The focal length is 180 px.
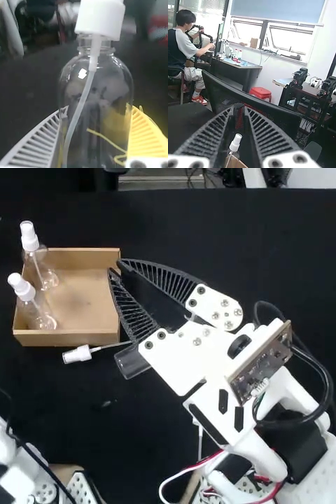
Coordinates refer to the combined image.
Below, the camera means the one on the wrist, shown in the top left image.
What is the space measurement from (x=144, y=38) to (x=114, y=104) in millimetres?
458

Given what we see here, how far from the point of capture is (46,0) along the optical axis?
142.4 cm

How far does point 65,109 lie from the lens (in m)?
0.095

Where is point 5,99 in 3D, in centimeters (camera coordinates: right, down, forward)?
(-12.3, 2.4, 29.9)

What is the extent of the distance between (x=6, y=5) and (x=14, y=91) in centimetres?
123.2

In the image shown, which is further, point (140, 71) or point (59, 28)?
point (59, 28)

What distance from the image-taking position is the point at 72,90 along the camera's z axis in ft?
0.297

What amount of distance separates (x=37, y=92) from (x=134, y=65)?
20.0 centimetres

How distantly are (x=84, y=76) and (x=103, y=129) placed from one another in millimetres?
27

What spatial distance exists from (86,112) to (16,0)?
1507 mm

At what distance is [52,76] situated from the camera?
354 mm

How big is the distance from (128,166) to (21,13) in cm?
155.8

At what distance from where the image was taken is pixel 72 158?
0.097 m

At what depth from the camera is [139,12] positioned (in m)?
0.474

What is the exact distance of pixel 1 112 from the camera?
275 mm

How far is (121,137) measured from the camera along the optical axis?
0.310 ft

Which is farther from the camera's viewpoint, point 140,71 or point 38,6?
point 38,6

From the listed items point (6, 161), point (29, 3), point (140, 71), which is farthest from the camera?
point (29, 3)

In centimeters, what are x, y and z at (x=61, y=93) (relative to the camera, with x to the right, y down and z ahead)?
(-1.1, 0.5, 9.7)

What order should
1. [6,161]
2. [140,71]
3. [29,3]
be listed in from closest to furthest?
[6,161] < [140,71] < [29,3]

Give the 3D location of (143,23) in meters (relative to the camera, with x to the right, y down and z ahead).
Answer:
(0.159, -0.163, 0.486)

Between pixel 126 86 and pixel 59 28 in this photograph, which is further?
pixel 59 28

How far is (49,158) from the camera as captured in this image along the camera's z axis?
0.087 metres
